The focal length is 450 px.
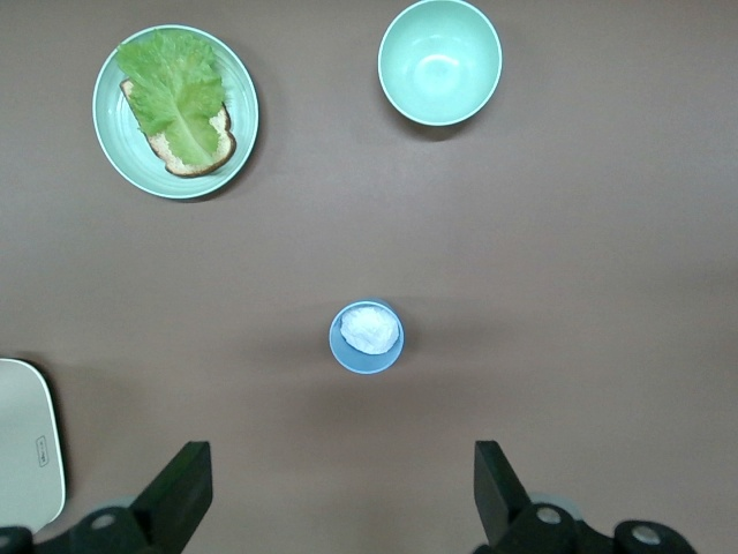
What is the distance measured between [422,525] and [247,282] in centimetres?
40.6

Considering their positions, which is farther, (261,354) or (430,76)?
(261,354)

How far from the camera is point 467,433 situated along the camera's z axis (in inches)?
23.23

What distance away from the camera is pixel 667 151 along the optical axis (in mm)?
540

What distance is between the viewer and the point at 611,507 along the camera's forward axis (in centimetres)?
59.7

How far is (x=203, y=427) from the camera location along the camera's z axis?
0.60 metres

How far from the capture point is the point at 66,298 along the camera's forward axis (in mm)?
583

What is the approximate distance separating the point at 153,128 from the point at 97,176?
10.9 centimetres

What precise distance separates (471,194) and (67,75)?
1.711 feet

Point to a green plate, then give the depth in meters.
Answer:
(115, 128), 0.543 meters

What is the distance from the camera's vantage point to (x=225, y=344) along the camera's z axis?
0.58 metres

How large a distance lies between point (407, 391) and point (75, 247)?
1.543 feet

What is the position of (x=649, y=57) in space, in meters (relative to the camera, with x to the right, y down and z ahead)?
(0.331, -0.268, 0.528)

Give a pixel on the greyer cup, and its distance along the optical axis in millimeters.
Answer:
(367,338), 550 millimeters

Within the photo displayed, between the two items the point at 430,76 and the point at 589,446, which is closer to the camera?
the point at 430,76

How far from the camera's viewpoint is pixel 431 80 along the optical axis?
0.53 meters

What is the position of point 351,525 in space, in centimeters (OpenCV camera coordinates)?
(-3.0, 33.5, 61.1)

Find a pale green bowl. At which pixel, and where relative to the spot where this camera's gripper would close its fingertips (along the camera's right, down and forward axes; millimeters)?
(439, 61), offset (90, -324, 364)

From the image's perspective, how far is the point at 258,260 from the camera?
1.871 ft

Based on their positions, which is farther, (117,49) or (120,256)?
(120,256)
